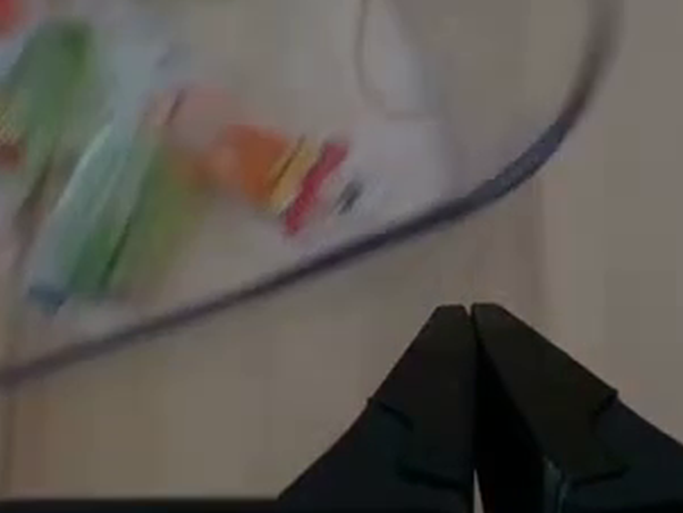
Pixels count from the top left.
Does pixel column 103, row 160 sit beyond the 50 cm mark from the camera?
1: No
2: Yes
1
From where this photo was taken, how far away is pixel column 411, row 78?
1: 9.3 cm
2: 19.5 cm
2
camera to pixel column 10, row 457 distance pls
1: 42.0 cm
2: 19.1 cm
2
